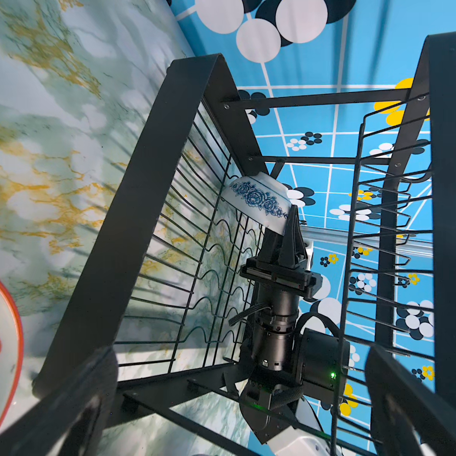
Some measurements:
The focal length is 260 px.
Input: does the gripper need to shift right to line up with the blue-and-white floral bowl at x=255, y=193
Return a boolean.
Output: true
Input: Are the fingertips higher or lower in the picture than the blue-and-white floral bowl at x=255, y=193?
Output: lower
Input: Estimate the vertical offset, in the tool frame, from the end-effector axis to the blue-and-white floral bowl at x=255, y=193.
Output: down: 4.2 cm
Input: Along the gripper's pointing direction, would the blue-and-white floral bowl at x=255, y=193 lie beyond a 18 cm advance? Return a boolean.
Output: true
